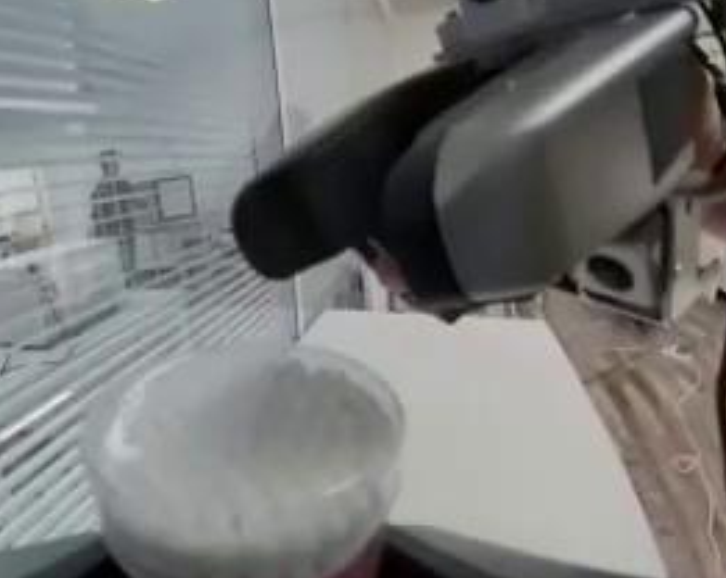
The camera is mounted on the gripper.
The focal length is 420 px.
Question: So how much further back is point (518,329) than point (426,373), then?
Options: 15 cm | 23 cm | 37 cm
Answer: 23 cm

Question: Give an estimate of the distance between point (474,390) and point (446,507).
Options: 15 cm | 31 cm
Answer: 31 cm

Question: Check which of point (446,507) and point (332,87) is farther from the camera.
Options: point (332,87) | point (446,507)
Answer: point (332,87)

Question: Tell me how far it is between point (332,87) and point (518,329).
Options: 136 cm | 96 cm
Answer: 96 cm

